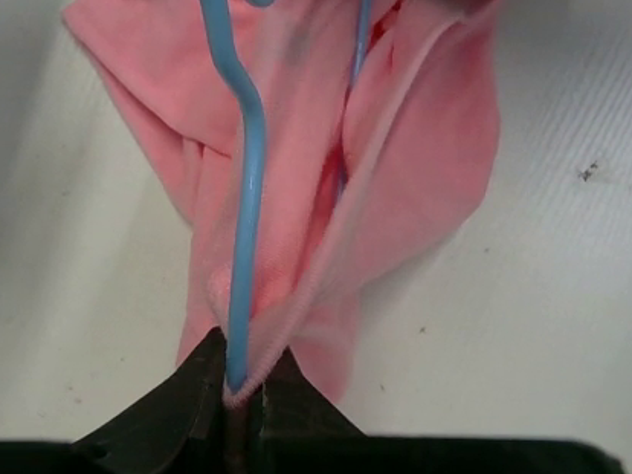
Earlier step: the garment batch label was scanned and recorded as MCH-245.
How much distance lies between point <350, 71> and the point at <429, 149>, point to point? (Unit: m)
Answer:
The distance from point <350, 71> to the point at <429, 149> is 0.043 metres.
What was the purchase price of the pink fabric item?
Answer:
The price of the pink fabric item cannot be determined from the photo.
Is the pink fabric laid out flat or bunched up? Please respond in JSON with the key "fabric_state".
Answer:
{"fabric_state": "bunched up"}
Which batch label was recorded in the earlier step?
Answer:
The recorded batch label was MCH-245.
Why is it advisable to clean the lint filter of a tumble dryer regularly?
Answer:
Regular cleaning of the lint filter maintains airflow and reduces the risk of fire.
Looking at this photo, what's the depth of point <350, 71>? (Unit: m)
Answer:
The depth of point <350, 71> is 0.238 metres.
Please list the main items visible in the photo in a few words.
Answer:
Pink fabric, blue hanger, black gripper, white surface.
